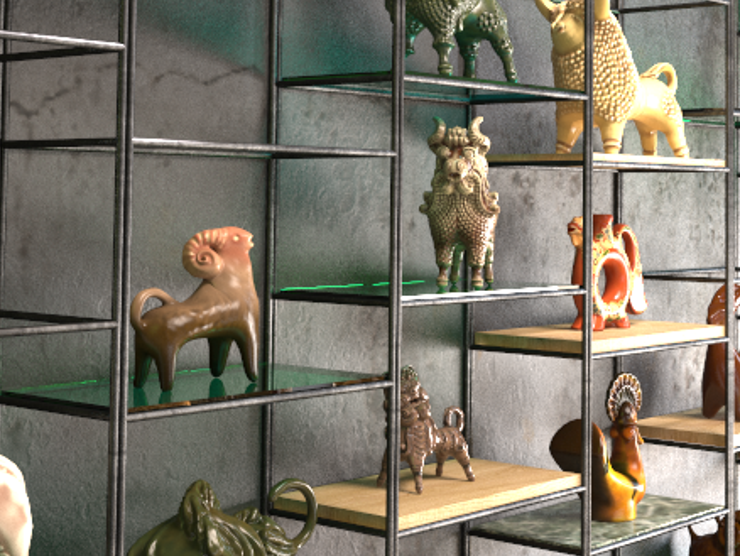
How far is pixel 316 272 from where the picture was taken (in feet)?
8.13

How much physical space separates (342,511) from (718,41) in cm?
166

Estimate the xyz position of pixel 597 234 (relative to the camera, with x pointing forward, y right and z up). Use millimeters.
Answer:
(2831, 433, 83)

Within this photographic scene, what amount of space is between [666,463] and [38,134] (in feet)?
5.78

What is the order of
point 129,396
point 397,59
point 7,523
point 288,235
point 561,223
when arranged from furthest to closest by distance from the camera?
point 561,223 → point 288,235 → point 397,59 → point 129,396 → point 7,523

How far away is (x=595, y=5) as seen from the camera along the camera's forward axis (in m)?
2.67

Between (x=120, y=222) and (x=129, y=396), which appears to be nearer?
(x=120, y=222)

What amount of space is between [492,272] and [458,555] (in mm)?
563

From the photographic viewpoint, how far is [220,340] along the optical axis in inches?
85.2

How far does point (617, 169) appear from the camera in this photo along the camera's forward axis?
10.2 feet

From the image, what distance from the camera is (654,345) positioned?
109 inches

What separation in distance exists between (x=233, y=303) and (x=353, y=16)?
0.65 meters

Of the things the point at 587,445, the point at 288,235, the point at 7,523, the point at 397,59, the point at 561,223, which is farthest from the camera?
the point at 561,223

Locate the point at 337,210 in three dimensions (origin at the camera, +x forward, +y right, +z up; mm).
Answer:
(2507, -54, 113)

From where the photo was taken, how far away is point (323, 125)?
8.12 ft

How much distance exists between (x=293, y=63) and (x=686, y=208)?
4.13 feet

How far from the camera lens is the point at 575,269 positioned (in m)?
2.80

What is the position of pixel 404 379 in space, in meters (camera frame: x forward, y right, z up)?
(2.43, 0.06, -0.16)

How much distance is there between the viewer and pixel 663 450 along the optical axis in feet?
10.8

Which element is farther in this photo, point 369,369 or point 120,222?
point 369,369

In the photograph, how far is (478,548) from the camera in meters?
2.82

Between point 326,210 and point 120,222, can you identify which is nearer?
point 120,222

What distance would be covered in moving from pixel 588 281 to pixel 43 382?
0.96 metres
